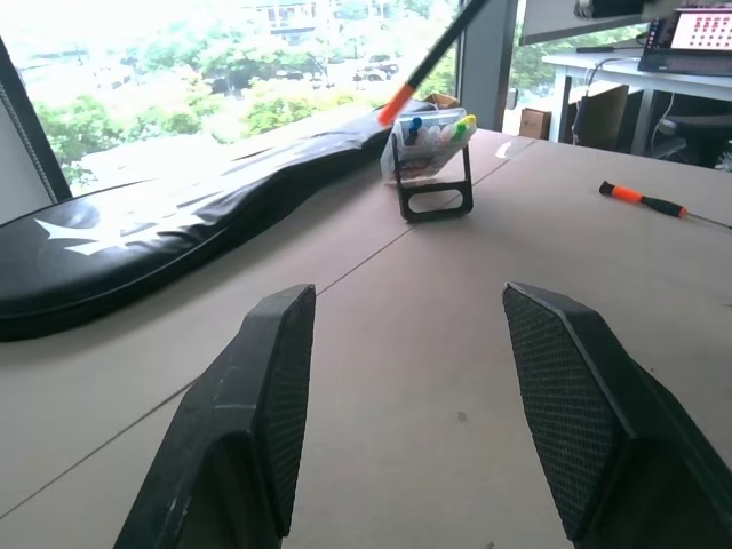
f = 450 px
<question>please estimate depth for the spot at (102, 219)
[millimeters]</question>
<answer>394 mm, roughly.</answer>
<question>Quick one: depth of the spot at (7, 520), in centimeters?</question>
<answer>About 21.7 cm from the camera.</answer>
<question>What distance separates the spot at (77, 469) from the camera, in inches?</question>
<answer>It's 9.4 in away.</answer>
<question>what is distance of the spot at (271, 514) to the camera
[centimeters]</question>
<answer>6.6 cm.</answer>
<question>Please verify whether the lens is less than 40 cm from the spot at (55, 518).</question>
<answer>Yes.</answer>
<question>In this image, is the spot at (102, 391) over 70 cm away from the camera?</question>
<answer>No.</answer>
